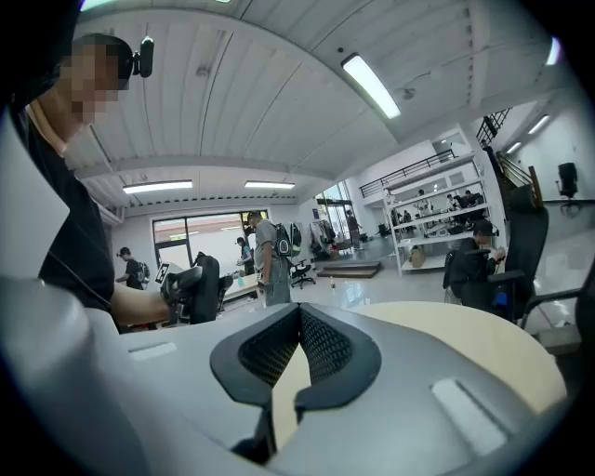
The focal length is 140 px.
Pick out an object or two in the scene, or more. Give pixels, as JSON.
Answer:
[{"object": "tabletop", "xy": [465, 344]}]

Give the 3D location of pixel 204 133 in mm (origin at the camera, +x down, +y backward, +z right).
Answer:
(-1393, -1458, -1304)

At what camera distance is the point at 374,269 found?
3.195 metres

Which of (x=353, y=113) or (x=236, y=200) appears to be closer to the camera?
(x=353, y=113)

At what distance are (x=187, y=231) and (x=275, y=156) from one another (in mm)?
3167

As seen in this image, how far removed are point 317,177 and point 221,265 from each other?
3709 millimetres

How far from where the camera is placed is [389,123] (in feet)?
6.204

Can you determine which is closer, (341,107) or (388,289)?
(341,107)

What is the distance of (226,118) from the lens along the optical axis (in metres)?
1.368

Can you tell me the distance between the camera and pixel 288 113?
1.576 metres

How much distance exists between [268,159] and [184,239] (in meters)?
3.155

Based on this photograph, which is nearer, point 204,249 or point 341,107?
point 341,107

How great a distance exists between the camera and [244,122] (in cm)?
152.6

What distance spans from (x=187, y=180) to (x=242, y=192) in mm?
1909

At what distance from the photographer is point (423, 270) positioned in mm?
2299

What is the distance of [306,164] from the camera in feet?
10.039

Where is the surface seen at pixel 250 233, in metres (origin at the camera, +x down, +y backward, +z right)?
(-0.026, -4.381, -1.561)

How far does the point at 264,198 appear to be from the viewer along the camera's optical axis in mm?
4568
